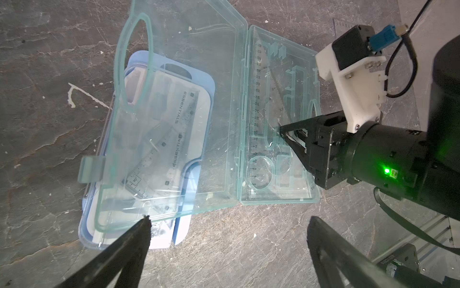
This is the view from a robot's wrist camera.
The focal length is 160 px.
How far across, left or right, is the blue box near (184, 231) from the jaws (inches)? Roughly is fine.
Left 2 in
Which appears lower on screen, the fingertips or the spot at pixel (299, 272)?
The spot at pixel (299, 272)
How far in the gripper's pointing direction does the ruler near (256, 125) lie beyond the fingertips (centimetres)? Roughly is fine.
17 cm
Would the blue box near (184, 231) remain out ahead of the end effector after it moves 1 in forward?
Yes
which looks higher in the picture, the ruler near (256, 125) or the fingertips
The ruler near (256, 125)
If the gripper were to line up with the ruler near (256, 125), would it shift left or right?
Right
